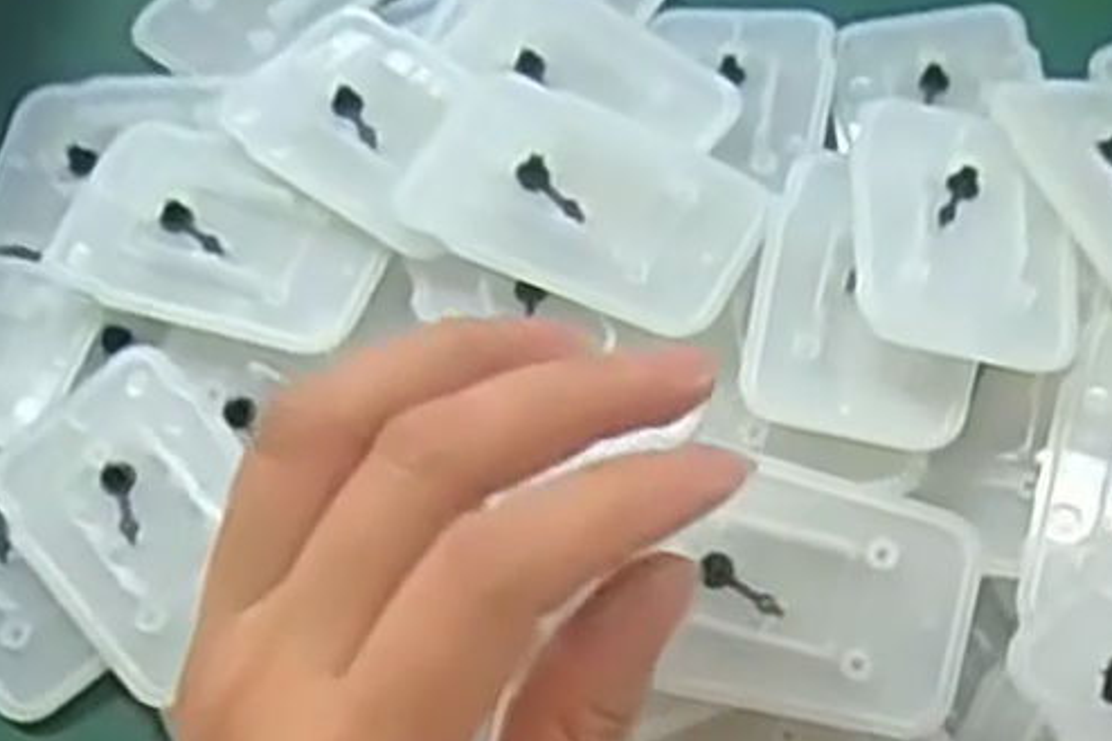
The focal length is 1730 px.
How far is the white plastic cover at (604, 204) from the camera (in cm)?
34.5
